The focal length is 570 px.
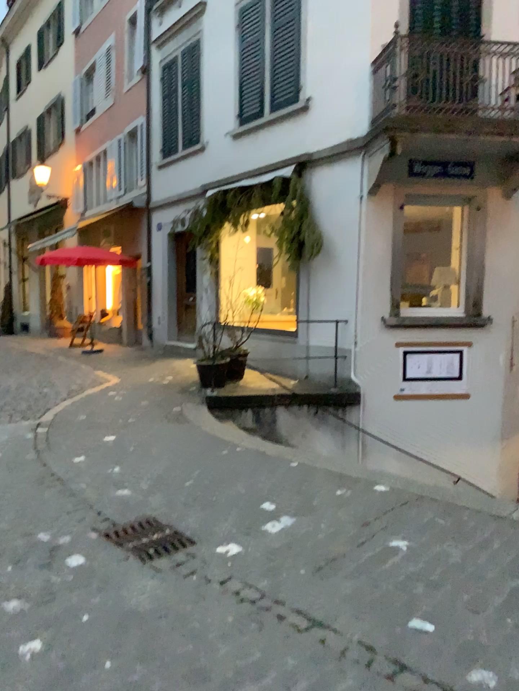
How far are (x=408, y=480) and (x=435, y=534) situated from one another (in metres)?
0.86

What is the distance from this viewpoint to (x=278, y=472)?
4.27 m

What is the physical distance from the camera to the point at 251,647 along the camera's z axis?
2.28 metres

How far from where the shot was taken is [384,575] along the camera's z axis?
9.22 ft

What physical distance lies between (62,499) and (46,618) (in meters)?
1.44

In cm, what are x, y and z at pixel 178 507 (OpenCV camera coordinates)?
(-52, 110, 371)

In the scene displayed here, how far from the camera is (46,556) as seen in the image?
9.90 feet

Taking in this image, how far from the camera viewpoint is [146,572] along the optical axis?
2889mm

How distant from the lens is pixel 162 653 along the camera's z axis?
2.23 metres

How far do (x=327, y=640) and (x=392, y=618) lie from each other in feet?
1.06

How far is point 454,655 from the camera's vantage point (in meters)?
2.22

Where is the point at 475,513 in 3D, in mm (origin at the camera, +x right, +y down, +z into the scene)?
(1329, 1071, 3500)

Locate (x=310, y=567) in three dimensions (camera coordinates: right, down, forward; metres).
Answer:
(0.27, 1.17, 2.92)

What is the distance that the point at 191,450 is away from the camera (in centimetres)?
475

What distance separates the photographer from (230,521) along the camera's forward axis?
138 inches
